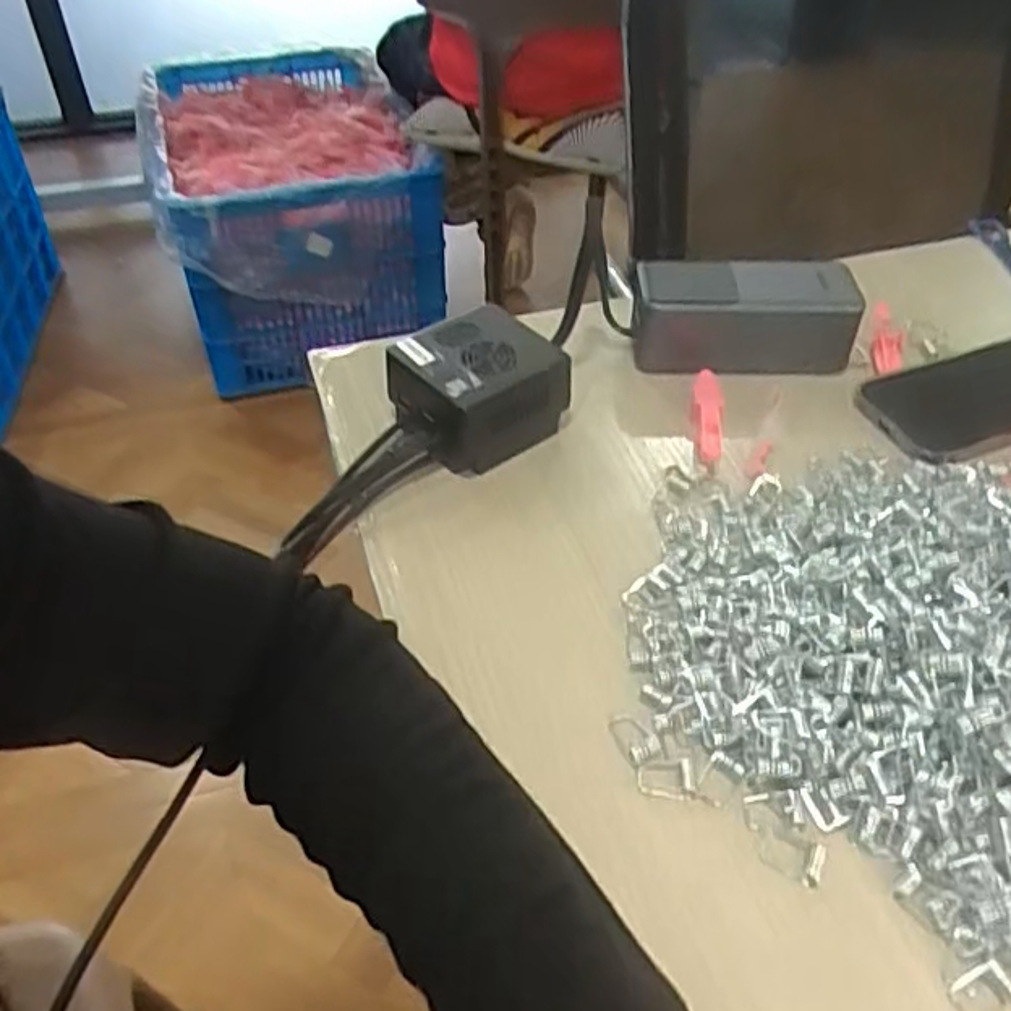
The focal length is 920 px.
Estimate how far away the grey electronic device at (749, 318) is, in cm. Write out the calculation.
Endpoints: (634, 315), (863, 315)
Actual size ≈ 13.9 cm
Size in the image = 863 - 634 = 229 px
Depth = focal length × actual size / size in the image = 920 × 13.9 / 229 = 55.8 cm
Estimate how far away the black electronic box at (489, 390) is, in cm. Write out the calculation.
Endpoints: (388, 390), (571, 390)
Actual size ≈ 10.2 cm
Size in the image = 571 - 388 = 183 px
Depth = focal length × actual size / size in the image = 920 × 10.2 / 183 = 51.3 cm
